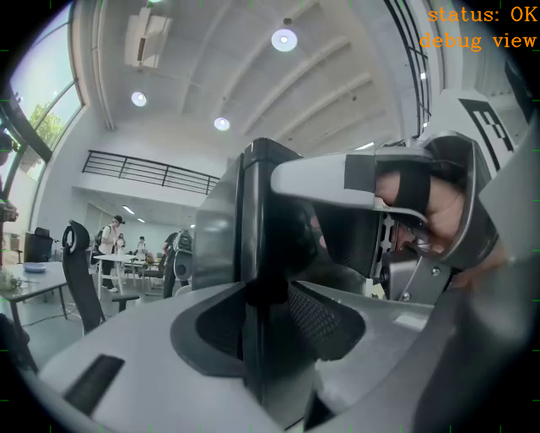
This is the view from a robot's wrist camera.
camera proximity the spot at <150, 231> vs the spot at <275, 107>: The spot at <275, 107>
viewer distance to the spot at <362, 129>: 15.3 feet
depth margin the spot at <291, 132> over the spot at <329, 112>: 4.0 feet
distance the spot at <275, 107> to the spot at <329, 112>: 7.7 feet
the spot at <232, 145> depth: 17.9 feet
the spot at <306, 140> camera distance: 19.2 feet
